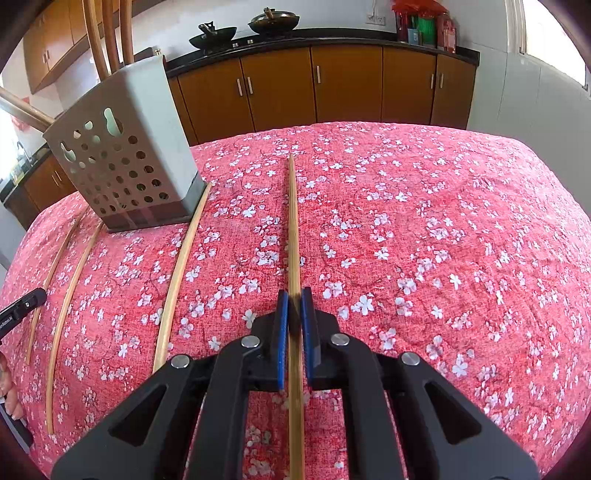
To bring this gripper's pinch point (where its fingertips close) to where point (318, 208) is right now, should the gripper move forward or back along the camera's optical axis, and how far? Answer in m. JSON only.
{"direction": "forward", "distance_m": 0.048}

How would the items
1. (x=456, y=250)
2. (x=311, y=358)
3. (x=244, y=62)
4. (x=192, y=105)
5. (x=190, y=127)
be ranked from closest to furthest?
1. (x=311, y=358)
2. (x=456, y=250)
3. (x=244, y=62)
4. (x=192, y=105)
5. (x=190, y=127)

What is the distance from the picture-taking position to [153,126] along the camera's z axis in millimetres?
122

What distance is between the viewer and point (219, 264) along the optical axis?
151mm

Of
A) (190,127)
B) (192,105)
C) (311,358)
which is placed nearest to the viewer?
(311,358)

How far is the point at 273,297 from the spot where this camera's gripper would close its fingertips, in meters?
0.014

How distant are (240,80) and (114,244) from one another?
47.41 inches

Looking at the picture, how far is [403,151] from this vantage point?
0.230 meters

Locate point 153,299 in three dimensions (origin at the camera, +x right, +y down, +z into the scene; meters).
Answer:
(-0.100, 0.042, 0.135)

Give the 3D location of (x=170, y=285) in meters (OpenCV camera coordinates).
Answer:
(-0.085, 0.031, 0.138)

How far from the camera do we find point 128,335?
0.117 metres

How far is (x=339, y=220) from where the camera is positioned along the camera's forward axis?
0.545 ft

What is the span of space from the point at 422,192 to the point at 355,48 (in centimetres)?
122.8

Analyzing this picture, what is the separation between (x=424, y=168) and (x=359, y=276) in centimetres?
15.7

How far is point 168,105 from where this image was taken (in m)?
0.137

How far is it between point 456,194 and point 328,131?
176 mm

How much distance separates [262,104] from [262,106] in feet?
0.050

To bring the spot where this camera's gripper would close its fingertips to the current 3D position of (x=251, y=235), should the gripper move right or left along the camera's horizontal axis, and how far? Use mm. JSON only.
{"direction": "left", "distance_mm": 33}

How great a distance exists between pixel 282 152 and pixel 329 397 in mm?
235

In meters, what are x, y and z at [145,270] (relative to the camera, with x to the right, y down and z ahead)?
(-0.119, 0.024, 0.152)

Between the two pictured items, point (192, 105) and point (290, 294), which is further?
point (192, 105)

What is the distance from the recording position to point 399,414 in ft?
0.157

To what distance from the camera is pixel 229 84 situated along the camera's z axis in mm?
1006

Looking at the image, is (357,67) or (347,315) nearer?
(347,315)

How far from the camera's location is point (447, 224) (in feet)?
0.501

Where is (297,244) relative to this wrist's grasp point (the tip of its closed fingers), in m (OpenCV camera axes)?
(0.001, -0.033, 0.022)
